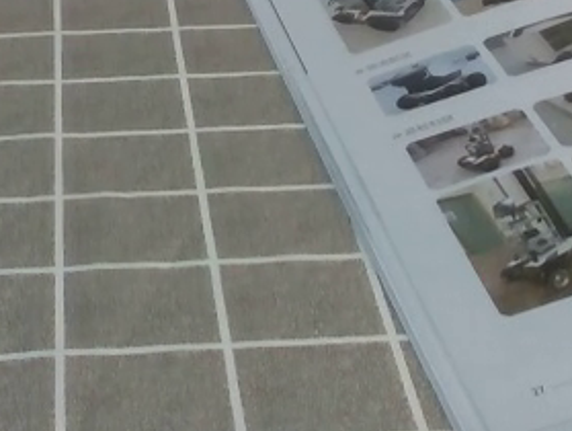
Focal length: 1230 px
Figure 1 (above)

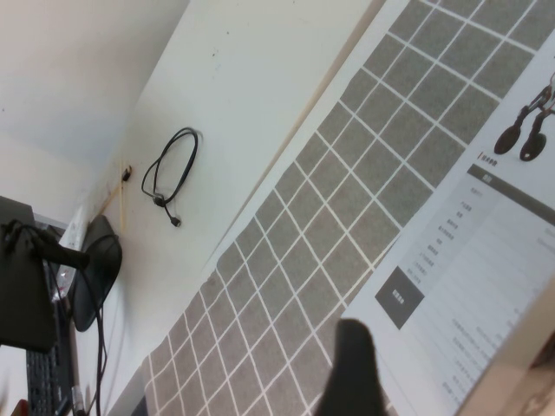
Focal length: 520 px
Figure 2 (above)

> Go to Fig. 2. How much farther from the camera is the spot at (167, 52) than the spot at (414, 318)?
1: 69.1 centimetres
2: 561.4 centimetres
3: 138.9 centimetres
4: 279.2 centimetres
1
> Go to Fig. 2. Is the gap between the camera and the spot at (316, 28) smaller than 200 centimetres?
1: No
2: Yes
2
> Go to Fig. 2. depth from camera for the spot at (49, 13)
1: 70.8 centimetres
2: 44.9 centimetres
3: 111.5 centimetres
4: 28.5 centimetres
3
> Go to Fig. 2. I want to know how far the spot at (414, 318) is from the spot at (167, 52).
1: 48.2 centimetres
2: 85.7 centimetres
2
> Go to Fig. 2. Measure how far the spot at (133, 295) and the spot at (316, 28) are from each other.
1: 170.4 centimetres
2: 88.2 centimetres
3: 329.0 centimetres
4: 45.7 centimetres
4
